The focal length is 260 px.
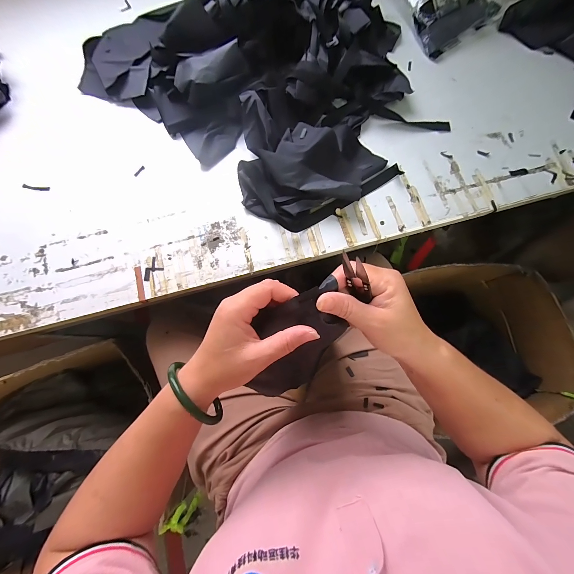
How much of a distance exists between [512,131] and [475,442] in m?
0.56

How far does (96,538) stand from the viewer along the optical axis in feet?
0.73

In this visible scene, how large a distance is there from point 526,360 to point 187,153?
105.0cm

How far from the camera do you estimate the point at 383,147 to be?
0.50m

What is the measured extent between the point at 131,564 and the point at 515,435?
14.85 inches

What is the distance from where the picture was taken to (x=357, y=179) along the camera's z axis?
46.3 cm

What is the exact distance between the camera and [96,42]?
0.53m

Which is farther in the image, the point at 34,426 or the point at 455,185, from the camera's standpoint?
the point at 34,426

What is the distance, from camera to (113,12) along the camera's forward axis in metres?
0.56

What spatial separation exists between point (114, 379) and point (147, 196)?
2.309 ft

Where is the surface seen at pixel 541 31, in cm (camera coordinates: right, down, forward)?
(52.2, -52.3, 52.7)

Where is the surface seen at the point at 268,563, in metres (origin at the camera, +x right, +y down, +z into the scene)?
(-0.014, 0.211, 0.196)

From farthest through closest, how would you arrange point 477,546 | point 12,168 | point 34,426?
1. point 34,426
2. point 12,168
3. point 477,546

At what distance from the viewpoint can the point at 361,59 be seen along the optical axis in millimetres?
490

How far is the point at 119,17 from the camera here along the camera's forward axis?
562mm

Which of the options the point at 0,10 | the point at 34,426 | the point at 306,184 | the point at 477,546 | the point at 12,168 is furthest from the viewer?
the point at 34,426

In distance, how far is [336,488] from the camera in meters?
0.26

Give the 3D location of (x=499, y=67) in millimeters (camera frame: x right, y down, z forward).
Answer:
(422, -434, 510)

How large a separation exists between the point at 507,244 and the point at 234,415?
3.364ft

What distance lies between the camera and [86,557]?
20.9 cm

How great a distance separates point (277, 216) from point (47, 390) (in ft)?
2.95

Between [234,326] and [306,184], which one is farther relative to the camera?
[306,184]
